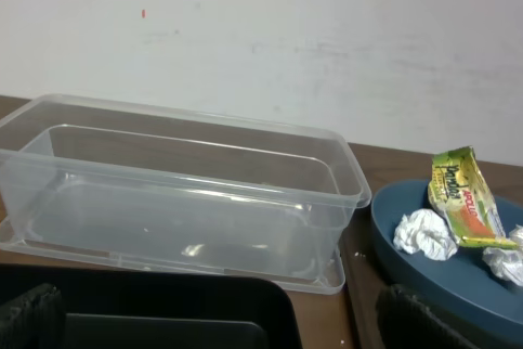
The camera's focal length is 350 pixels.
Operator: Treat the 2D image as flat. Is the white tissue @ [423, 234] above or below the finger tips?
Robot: above
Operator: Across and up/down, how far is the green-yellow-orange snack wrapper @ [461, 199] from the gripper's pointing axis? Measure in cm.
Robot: right by 26.3, then down by 11.4
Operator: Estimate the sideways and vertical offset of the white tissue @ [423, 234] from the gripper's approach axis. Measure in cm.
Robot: right by 20.7, then down by 13.4
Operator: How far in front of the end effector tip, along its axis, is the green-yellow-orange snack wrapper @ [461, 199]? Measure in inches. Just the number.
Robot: 10.3
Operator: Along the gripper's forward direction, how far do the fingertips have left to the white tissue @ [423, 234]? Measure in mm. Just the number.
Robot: 224
